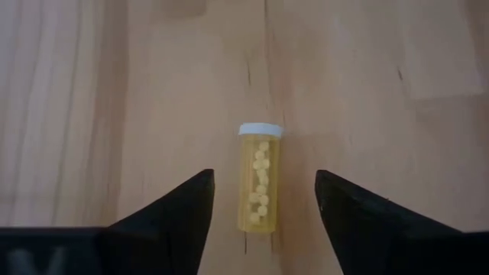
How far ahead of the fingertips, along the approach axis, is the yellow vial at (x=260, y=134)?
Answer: 5.0 centimetres
